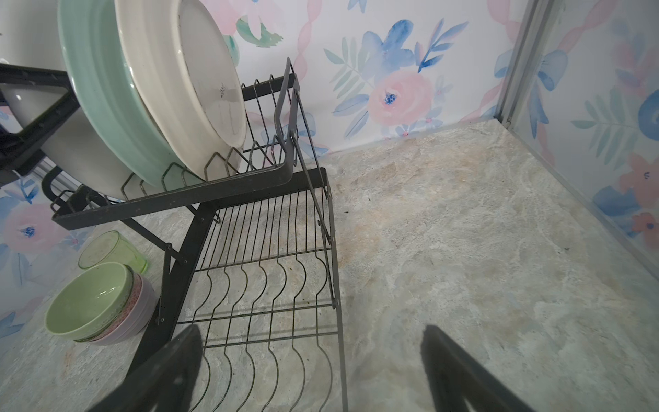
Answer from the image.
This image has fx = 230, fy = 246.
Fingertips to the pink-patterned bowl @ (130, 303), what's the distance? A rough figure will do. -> 16 in away.
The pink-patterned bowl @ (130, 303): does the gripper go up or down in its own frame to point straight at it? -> Move down.
